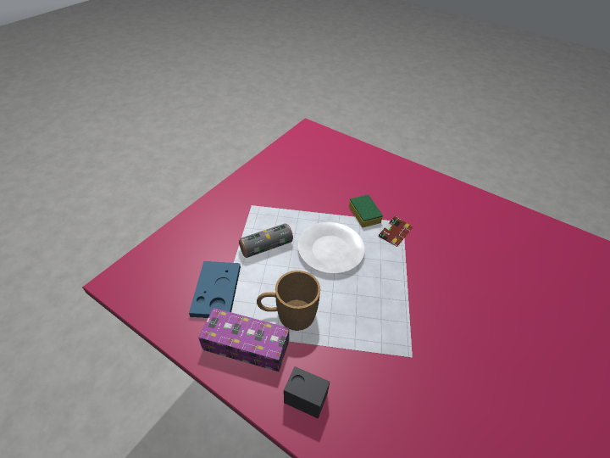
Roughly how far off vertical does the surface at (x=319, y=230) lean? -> Roughly 67 deg.
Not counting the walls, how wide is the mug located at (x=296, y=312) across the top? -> Roughly 86 mm.
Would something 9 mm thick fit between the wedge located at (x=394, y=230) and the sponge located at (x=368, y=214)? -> Yes.
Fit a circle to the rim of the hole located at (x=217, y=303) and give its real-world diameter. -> Roughly 36 mm.
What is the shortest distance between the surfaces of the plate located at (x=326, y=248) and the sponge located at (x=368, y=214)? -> Roughly 37 mm.
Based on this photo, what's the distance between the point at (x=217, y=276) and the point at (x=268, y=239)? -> Roughly 155 mm.
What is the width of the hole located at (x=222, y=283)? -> Roughly 36 mm.
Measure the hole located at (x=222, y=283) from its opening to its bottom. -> Roughly 3 mm.
